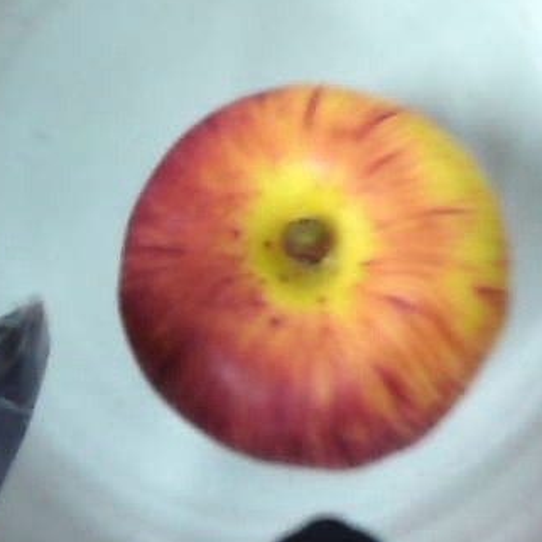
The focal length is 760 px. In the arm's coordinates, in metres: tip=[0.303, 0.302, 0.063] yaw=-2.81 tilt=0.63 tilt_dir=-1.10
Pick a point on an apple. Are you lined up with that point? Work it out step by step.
Apple: pixel (311, 271)
Going straight down, the gripper lands at: (315, 323)
Gap right in the image ≈ 0.001 m
Gap up in the image ≈ 0.007 m
Image right, in the arm's axes = (cos(yaw), sin(yaw)) = (cos(-2.81), sin(-2.81)) = (-0.946, -0.326)
Image up, in the arm's axes = (-sin(yaw), cos(yaw)) = (0.326, -0.946)
Move = gap right × image right + gap up × image up = 0.001 × (-0.946, -0.326) + 0.007 × (0.326, -0.946) = (0.001, -0.007) m
New position = tip + move = (0.303, 0.302) + (0.001, -0.007) = (0.304, 0.295) m
Distance to move = √(0.001² + (-0.007)²) = 0.007 m
Lined up (within 0.02 m)? 0.007 < 0.02, so yes
